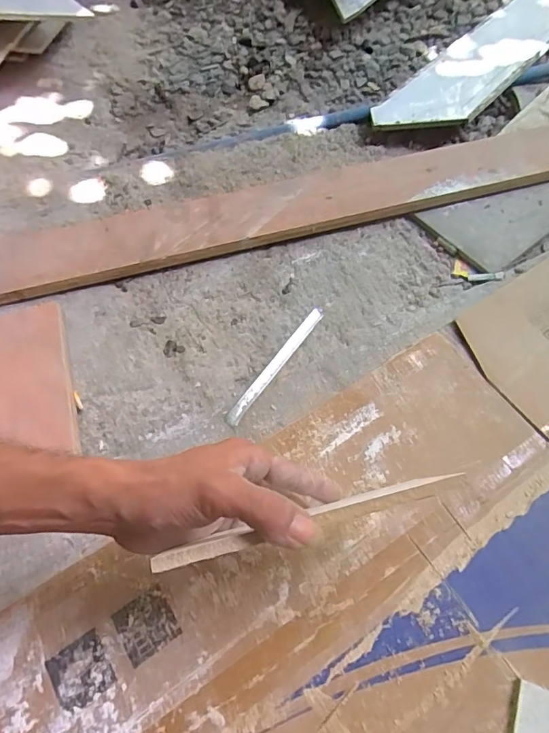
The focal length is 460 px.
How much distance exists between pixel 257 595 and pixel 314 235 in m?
0.440

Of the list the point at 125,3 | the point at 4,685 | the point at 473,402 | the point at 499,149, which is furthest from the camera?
the point at 125,3

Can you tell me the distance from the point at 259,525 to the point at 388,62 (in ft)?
2.960

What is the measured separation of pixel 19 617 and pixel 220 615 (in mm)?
178

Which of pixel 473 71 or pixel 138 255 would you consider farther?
pixel 473 71

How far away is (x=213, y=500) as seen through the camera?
0.266 metres

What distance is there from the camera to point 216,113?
2.611 feet

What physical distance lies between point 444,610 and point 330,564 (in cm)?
10.4

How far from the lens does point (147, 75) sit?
33.27 inches

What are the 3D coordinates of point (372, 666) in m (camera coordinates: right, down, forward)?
(0.081, 0.249, 0.385)

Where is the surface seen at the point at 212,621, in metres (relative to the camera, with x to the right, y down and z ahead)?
(-0.054, 0.223, 0.405)

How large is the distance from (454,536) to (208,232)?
448mm

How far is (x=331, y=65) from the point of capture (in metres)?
0.854

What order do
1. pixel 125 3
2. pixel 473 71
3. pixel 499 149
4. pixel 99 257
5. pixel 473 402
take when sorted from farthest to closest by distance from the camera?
pixel 125 3 → pixel 473 71 → pixel 499 149 → pixel 99 257 → pixel 473 402

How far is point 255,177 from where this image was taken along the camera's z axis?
0.693 metres

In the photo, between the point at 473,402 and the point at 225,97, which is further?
the point at 225,97

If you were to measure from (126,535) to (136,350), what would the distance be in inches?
11.56

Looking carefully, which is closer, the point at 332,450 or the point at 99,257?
the point at 332,450

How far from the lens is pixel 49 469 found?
0.278 metres

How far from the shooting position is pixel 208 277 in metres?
0.603

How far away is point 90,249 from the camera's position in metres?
0.596

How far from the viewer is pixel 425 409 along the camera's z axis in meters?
0.488

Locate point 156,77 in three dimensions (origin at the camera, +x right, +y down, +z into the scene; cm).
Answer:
(-21.4, -52.4, 84.4)
